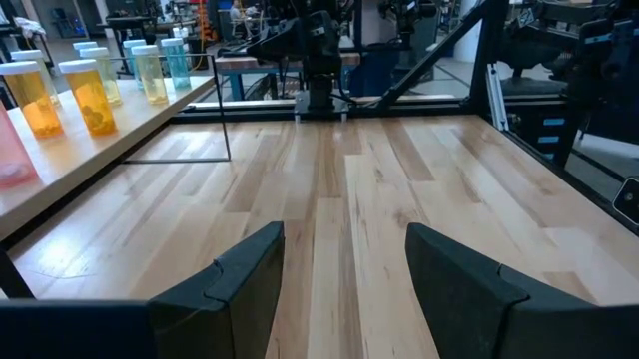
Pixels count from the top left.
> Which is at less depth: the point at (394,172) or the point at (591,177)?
The point at (394,172)
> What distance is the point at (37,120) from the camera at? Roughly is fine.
0.28 meters
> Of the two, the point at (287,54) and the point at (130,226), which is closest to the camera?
The point at (130,226)
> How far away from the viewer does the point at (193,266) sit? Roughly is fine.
0.34 meters
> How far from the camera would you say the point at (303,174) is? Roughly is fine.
0.52 meters
